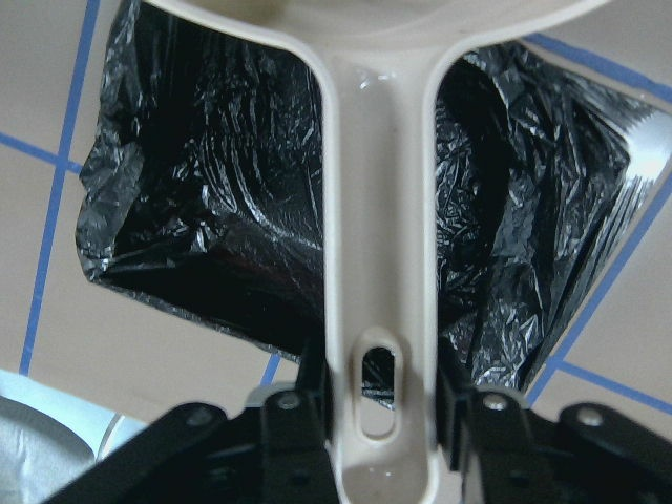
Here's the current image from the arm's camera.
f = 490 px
direct distance point (554, 263)–point (415, 129) (centimeters): 23.7
camera-to-point (415, 129) distance (centimeters): 14.3
point (7, 355) distance to camera (centimeters): 47.0
far object point (568, 267) vs point (407, 36): point (568, 267)
point (184, 133) camera distance (centimeters): 35.3
depth to point (554, 263) (centimeters): 33.8
